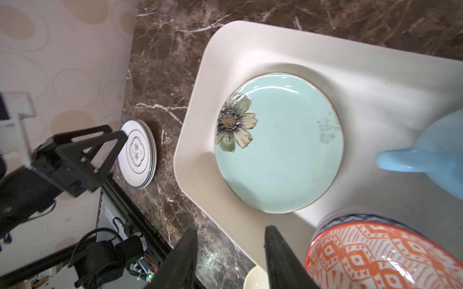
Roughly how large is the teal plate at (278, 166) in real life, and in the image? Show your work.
Actual size: about 19.7 cm
Opposite edges: (237, 89), (320, 196)
Apparent size = sqrt((320 - 237)^2 + (196 - 89)^2) = 135 px
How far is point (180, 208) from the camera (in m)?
0.40
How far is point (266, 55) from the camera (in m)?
0.27
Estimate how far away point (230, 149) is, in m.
0.30
